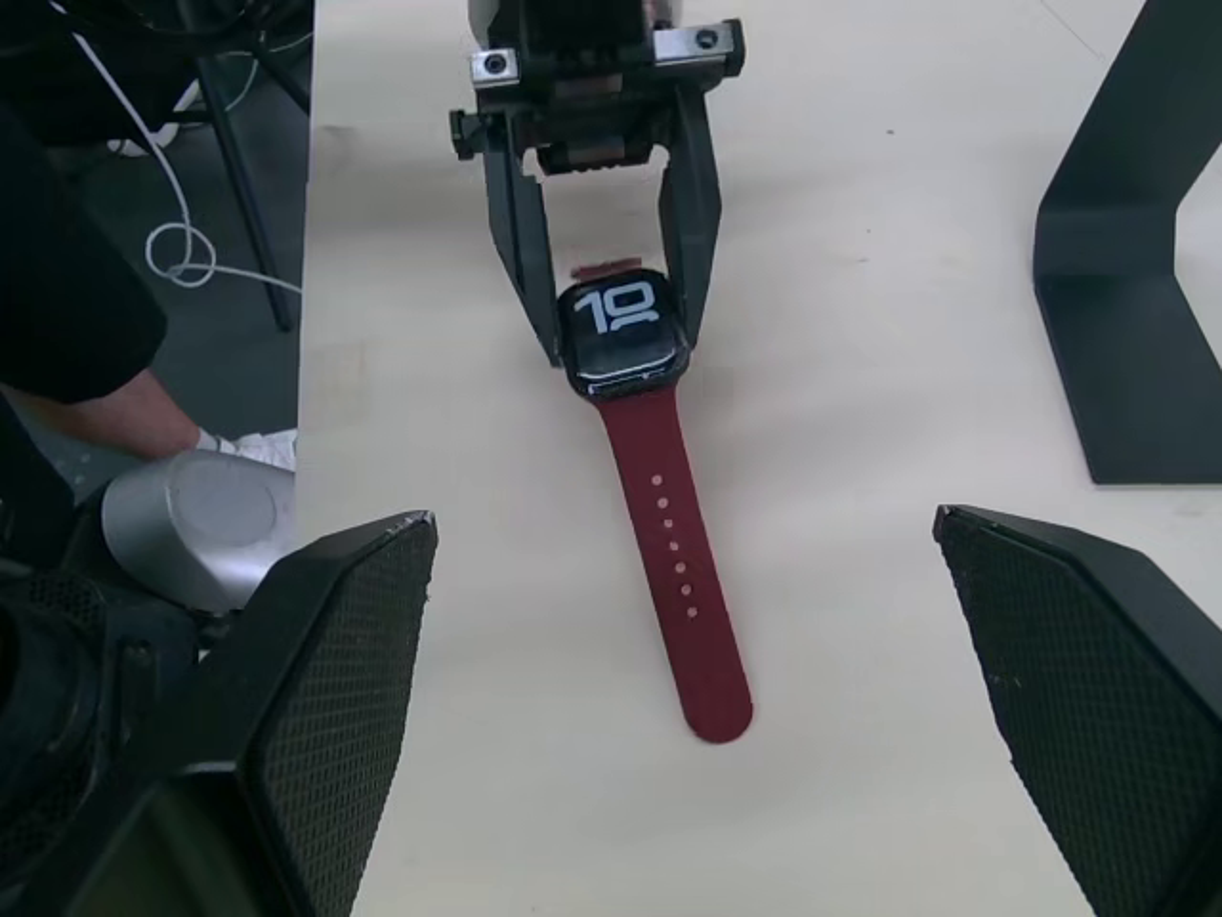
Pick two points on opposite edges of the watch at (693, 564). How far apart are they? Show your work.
Physical size ≈ 12.8 cm
Edge pixels: (601, 278), (746, 727)
Size in pixels = √((746 - 601)² + (727 - 278)²) = 472 px
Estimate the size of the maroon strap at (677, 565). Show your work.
Physical size ≈ 9.6 cm
Edge pixels: (636, 396), (721, 741)
Size in pixels = √((721 - 636)² + (741 - 396)²) = 355 px
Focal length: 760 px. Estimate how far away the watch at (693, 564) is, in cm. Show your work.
Distance = focal length · physical size / size in pixels = 760 · 12.8 / 472 = 20.6 cm
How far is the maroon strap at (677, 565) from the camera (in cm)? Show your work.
Distance = focal length · physical size / size in pixels = 760 · 9.6 / 355 = 20.6 cm
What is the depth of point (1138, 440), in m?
0.247
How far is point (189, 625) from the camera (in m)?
0.362
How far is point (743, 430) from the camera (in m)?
0.258
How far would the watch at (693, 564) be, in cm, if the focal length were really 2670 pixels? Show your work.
Distance = focal length · physical size / size in pixels = 2670 · 12.8 / 472 = 72.4 cm
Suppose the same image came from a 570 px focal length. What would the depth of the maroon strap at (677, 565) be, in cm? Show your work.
Distance = focal length · physical size / size in pixels = 570 · 9.6 / 355 = 15.4 cm
